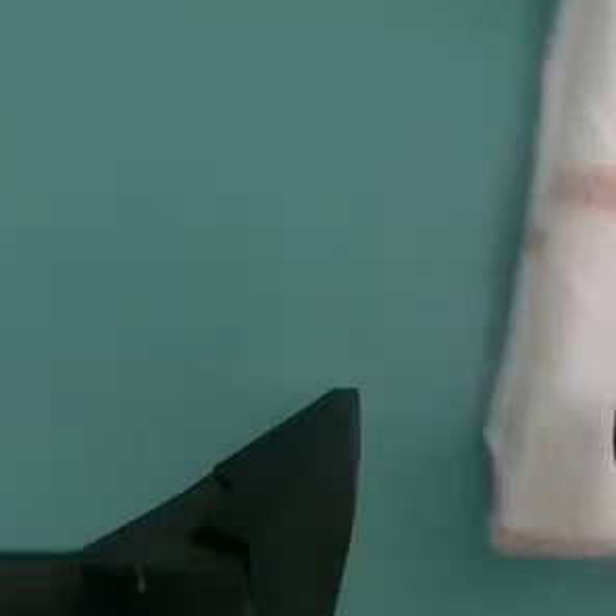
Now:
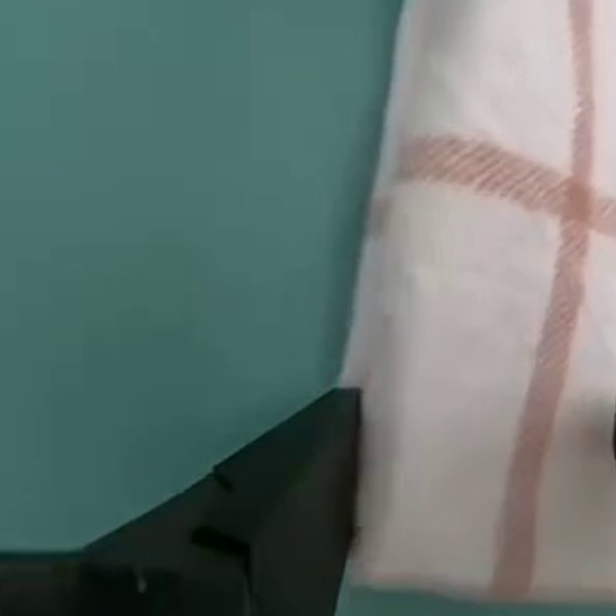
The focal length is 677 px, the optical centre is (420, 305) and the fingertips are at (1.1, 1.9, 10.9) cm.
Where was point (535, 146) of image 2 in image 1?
out of view
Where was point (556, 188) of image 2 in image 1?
out of view
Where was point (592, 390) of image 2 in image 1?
out of view
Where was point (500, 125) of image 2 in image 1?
out of view
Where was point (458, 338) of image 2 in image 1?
[608, 338]
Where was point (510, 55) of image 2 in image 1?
out of view
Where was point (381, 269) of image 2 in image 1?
[536, 283]
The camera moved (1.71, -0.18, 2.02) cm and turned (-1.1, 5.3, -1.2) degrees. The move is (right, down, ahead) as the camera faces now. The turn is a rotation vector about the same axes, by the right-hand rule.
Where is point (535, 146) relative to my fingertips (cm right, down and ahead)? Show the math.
In image 1: out of view, so can't triangulate
Depth ≈ 11.9 cm
Right of the camera = (x - centre x) * depth / focal length = (535 - 420) * 11.9 / 677 = 2.0 cm
Down from the camera = (y - centre y) * depth / focal length = (146 - 305) * 11.9 / 677 = -2.8 cm
From the fingertips = (right, down, depth) - fingertips = (2.0, -2.8, 11.9) - (1.1, 1.9, 10.9) = (0.9, -4.7, 1.0) cm
Between the fingers? no
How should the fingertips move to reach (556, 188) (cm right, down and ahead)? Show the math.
In image 1: out of view, so can't triangulate
Depth ≈ 11.9 cm
Right of the camera = (x - centre x) * depth / focal length = (556 - 420) * 11.9 / 677 = 2.4 cm
Down from the camera = (y - centre y) * depth / focal length = (188 - 305) * 11.9 / 677 = -2.1 cm
From the fingertips = (right, down, depth) - fingertips = (2.4, -2.1, 11.9) - (1.1, 1.9, 10.9) = (1.3, -4.0, 1.0) cm
Between the fingers? no
